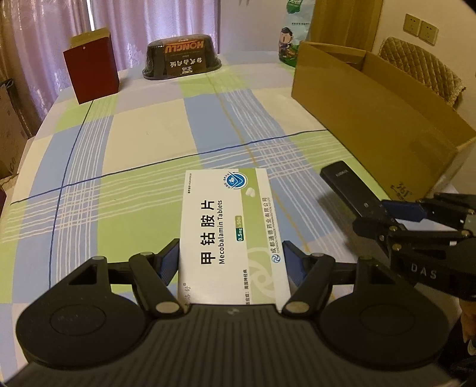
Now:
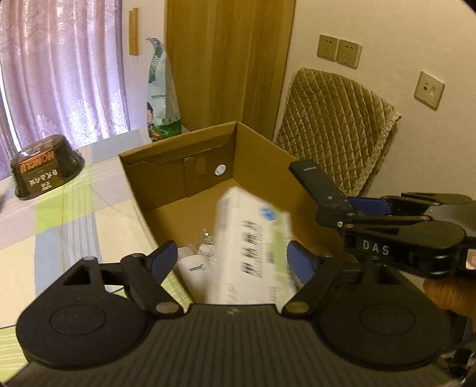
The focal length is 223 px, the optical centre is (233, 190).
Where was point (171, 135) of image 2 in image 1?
hidden
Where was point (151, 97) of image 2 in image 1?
[291, 23]
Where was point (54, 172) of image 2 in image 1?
[199, 59]
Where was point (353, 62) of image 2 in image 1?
[431, 40]
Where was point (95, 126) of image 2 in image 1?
hidden
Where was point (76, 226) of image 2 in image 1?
[235, 95]
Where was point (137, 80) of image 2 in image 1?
[243, 21]
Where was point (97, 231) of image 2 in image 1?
[259, 100]
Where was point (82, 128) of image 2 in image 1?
hidden
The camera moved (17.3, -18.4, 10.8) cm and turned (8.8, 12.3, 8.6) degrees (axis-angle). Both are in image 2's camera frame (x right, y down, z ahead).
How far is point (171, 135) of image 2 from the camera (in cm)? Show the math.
Same point in image 1: hidden, so can't triangulate
Depth ≈ 49.0 cm
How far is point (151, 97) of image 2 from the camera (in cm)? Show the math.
Same point in image 1: (291, 23)
Lens distortion: too large to triangulate
Depth ≈ 44.7 cm
